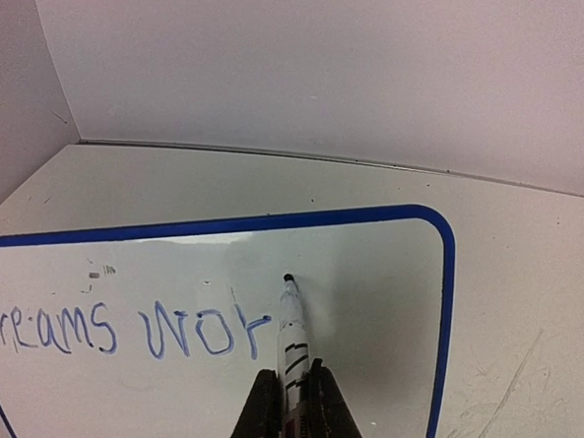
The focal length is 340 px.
Please tell me the depth of the white marker located at (292, 336) as seen from the camera.
Answer:
109 millimeters
Work out how far the surface at (218, 398) is from the camera's viewpoint.
Answer:
150 millimeters
320 millimeters — is the surface at (220, 293) closer than that to the camera?
Answer:
Yes
Is the surface at (430, 321) less than 100 millimeters away from where the picture was taken?
Answer:
No
Where along the depth axis is the surface at (243, 293), counting from the camera?
Answer:
141 millimeters
Who's farther from the camera here, the surface at (237, 257) or the surface at (305, 424)?
Answer:
The surface at (237, 257)
Tell me the distance between the white marker located at (292, 336) and the surface at (237, 257).
Answer:
43 millimeters
Tell me the distance from the viewpoint to the surface at (49, 165).
Answer:
642 millimeters
